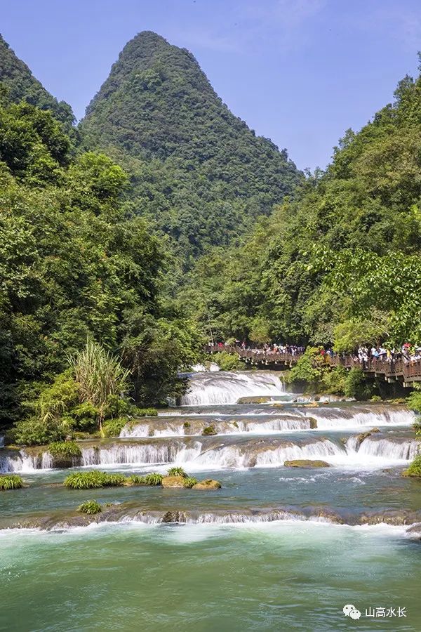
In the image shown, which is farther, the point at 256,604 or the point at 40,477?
the point at 40,477

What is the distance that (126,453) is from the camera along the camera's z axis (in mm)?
22047

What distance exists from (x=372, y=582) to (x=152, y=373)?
24.3 m

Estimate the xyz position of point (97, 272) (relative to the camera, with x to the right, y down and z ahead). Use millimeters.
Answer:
(-5919, -2305, 33938)

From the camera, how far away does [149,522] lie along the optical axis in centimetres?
1407

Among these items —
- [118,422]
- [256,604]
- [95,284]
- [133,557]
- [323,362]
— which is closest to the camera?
[256,604]

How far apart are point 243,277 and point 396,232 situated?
2753 centimetres

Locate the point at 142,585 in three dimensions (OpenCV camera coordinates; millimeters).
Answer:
(-1119, 4402, 10562)

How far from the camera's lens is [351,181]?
52750 mm

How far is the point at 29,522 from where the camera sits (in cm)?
1402

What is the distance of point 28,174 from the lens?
45.0 meters

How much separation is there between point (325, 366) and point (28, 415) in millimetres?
21175

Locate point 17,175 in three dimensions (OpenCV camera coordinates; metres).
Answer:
(-13.42, -9.80, 45.00)

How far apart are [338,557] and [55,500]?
7936 mm

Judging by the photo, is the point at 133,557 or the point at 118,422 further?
the point at 118,422

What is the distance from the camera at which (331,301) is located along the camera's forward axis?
4566 cm

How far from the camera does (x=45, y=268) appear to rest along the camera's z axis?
29.9 m

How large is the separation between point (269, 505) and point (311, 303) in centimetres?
3497

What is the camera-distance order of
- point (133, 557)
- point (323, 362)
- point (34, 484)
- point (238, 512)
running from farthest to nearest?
1. point (323, 362)
2. point (34, 484)
3. point (238, 512)
4. point (133, 557)

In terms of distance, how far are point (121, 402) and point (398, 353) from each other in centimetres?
1498

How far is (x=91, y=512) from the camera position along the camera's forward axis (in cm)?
1440

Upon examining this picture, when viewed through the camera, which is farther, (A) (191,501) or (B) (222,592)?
(A) (191,501)

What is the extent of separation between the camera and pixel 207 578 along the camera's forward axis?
10758 mm
